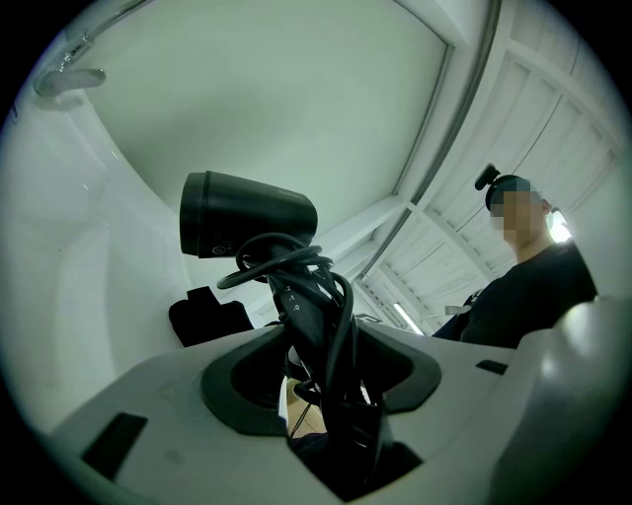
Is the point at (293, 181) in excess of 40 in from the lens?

No.

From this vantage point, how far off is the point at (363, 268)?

358.5 cm.

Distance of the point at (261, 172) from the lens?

55.1 cm.

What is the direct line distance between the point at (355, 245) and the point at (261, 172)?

193.5 cm.

